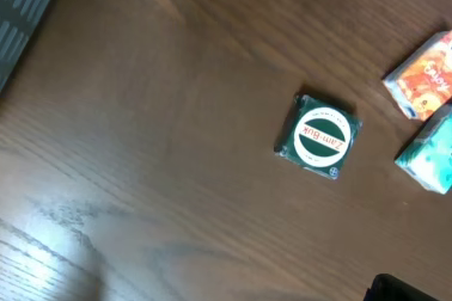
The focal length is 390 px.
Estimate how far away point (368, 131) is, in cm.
39.3
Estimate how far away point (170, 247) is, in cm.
39.1
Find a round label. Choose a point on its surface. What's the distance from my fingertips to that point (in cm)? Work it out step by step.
Where the fingertips would meet: at (171, 298), depth ≈ 9.5 cm
Round label: at (322, 130), depth ≈ 36.2 cm
Ahead = object depth − fingertip depth = 36.2 − 9.5 = 26.7 cm
Right of the fingertips ≈ 13.8 cm
Down from the fingertips ≈ -6.2 cm
Distance = √(ahead² + right² + down²) = √(26.7² + 13.8² + (-6.2)²) = 30.7 cm
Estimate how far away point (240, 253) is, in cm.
39.8
